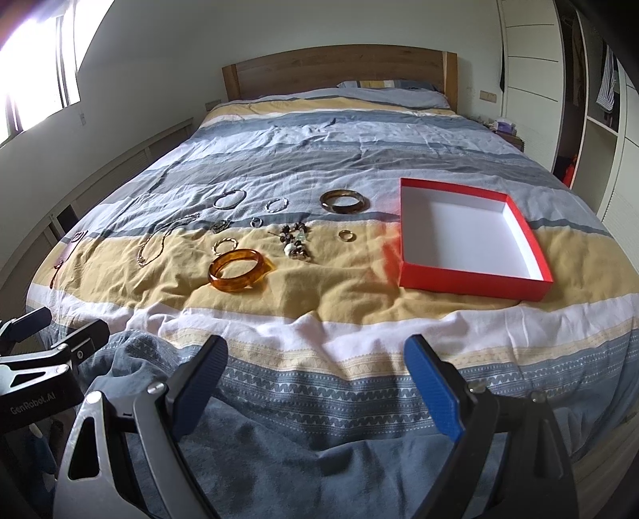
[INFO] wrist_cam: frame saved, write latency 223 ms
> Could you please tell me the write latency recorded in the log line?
The recorded write latency is 223 ms.
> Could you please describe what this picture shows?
Several pieces of jewellery and an open box are laid out on a bed with striped bedding, with dark gripper parts visible in the foreground.
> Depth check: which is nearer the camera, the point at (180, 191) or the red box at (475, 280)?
That's the red box at (475, 280).
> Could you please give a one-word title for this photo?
Jewellery
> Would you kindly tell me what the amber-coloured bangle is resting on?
The amber-coloured bangle is resting on the striped bedding.
